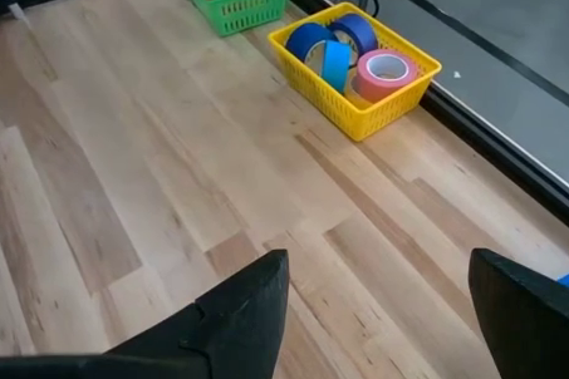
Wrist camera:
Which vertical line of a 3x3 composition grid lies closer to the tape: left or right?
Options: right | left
right
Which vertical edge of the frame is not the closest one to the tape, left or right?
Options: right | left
left
